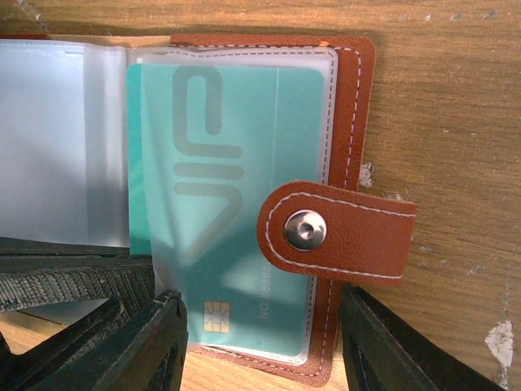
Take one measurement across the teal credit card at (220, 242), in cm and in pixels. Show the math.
Actual size ~ 8.1 cm
Edge pixels: (218, 344), (226, 66)
Size in pixels = sqrt((226 - 218)**2 + (344 - 66)**2) = 278 px
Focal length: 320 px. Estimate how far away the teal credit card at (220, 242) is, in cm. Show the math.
Depth = focal length * actual size / size in pixels = 320 * 8.1 / 278 = 9.3 cm
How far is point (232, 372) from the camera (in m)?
0.113
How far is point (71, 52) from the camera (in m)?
0.099
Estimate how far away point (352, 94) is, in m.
0.082
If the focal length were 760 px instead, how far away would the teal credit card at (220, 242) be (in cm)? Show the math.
Depth = focal length * actual size / size in pixels = 760 * 8.1 / 278 = 22.1 cm
